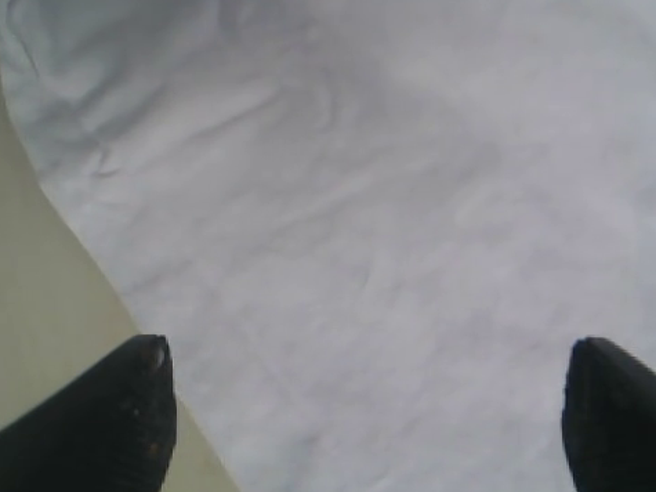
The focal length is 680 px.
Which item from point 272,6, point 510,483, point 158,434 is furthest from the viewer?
point 272,6

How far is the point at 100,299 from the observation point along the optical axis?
0.788ft

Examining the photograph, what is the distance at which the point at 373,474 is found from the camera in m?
0.20

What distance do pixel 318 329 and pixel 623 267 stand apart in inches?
3.71

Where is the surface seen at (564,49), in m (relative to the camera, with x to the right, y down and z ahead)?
(0.076, -0.063, 0.212)

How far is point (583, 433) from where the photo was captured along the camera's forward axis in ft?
0.37

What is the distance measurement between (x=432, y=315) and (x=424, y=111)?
0.220 feet

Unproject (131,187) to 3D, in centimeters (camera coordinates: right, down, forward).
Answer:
(-6.9, -2.1, 24.6)

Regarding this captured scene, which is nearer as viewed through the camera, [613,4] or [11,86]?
[613,4]

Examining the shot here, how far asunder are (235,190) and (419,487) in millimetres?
111

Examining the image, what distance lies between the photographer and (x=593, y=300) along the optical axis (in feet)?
0.65

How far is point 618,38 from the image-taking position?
0.683 feet

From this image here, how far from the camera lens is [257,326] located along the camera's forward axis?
0.734ft

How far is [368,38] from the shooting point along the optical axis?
0.23m

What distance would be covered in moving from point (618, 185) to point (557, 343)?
2.01 inches

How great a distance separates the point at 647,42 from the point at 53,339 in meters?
0.22

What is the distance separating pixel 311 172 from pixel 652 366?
120 mm

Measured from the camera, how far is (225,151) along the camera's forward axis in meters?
0.24

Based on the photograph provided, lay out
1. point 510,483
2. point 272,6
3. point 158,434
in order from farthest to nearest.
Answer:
point 272,6 > point 510,483 > point 158,434

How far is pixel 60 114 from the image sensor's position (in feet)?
0.85

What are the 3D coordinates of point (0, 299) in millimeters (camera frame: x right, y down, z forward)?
(-114, 18, 250)

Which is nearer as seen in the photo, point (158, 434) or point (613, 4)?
point (158, 434)

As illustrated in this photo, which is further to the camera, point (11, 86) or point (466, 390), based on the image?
point (11, 86)
